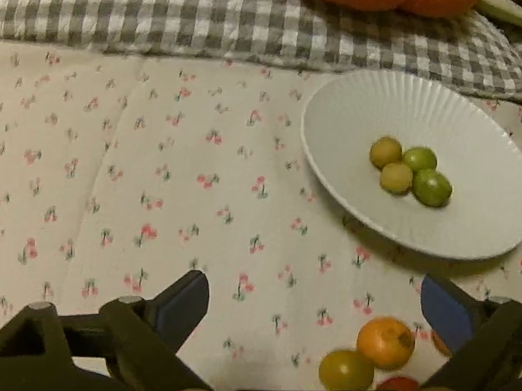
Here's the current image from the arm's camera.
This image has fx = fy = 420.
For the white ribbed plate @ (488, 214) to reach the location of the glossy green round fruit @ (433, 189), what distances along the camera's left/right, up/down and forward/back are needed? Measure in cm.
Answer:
5.2cm to the left, 2.2cm up and 0.2cm back
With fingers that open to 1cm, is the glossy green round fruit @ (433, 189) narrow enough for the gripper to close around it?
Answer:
nope
